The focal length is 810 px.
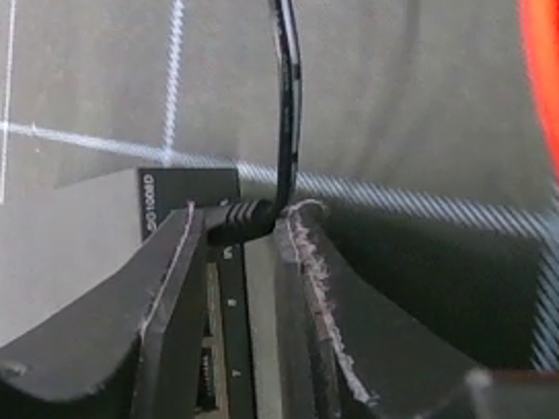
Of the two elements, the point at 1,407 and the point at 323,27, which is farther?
the point at 323,27

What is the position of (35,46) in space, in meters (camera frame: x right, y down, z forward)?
(-0.078, -0.052, 0.251)

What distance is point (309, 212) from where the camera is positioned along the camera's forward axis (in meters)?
0.146

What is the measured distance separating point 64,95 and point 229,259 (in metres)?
0.105

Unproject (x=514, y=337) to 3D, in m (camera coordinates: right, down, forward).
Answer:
(0.034, 0.019, 0.121)

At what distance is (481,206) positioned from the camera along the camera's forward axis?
12.5 centimetres

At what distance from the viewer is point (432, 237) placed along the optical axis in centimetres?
13.2

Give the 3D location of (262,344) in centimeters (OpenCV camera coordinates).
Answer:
(-0.3, 2.5, 15.7)

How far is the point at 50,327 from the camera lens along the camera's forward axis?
9.1 cm

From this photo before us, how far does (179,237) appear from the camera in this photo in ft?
0.424

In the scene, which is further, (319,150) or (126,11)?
(126,11)

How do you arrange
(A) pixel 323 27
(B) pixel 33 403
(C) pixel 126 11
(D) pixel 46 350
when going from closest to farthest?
(B) pixel 33 403, (D) pixel 46 350, (A) pixel 323 27, (C) pixel 126 11

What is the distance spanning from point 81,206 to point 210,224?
0.122 feet

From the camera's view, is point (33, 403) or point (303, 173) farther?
point (303, 173)

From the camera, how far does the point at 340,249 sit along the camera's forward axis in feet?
0.487

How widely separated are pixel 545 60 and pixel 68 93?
0.523ft

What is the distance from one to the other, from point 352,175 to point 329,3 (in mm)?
33

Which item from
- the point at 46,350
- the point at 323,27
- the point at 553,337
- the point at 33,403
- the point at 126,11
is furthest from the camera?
the point at 126,11

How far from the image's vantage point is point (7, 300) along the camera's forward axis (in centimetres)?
20.8

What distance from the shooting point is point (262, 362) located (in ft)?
0.513

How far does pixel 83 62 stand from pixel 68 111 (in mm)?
16

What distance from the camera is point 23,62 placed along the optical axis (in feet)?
0.846

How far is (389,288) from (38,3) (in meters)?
0.165
